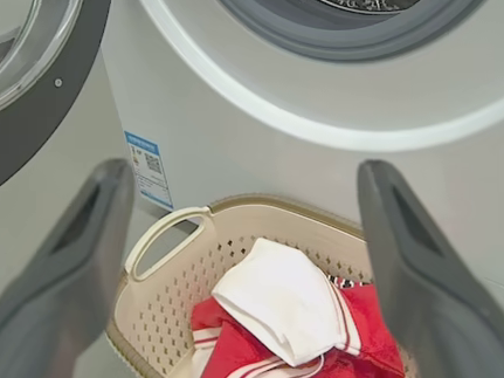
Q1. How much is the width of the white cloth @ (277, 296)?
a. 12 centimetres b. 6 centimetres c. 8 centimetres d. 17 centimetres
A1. a

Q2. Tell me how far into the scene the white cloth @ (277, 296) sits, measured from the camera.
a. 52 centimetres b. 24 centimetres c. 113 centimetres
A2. a

